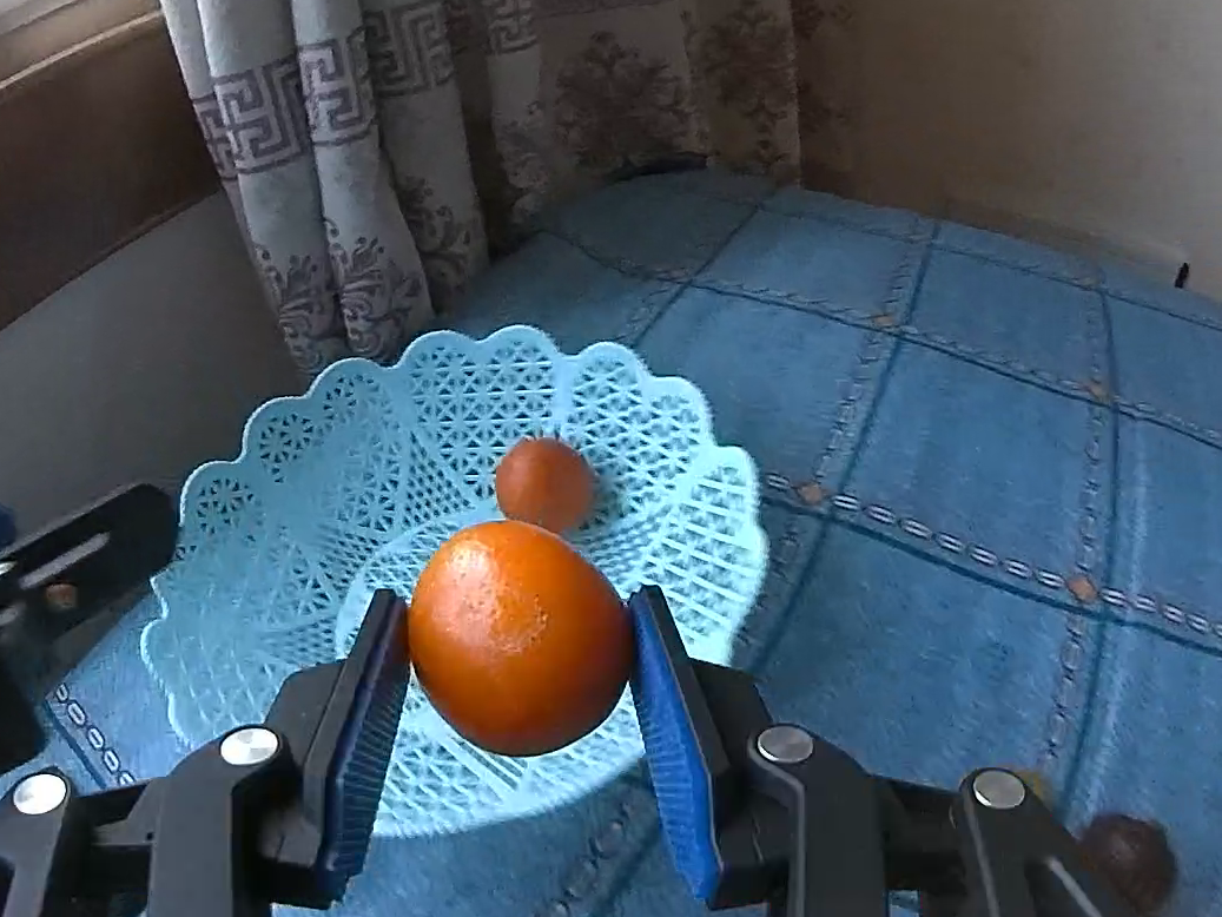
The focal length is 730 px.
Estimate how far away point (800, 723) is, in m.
0.217
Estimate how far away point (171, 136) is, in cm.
35.2
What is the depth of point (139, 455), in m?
0.394
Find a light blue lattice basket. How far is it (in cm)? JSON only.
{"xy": [350, 477], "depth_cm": 31.6}
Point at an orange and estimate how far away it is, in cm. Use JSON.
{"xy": [521, 642], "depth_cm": 10.4}
